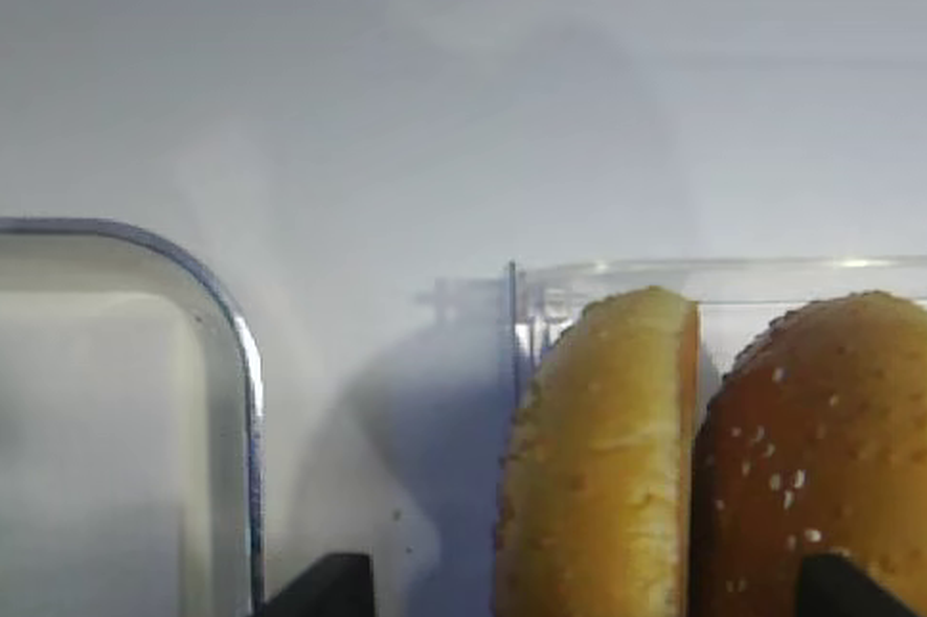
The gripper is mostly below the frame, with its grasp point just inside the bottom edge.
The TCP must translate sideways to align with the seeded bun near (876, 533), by 3.9 cm to the right.
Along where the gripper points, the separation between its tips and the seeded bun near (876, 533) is 0.8 cm.
